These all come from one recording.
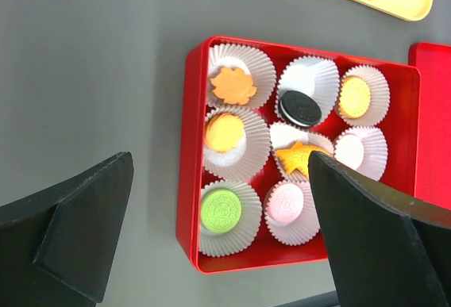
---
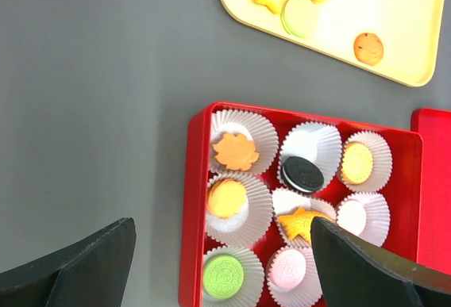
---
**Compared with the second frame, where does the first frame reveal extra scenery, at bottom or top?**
Bottom

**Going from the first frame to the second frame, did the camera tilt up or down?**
Up

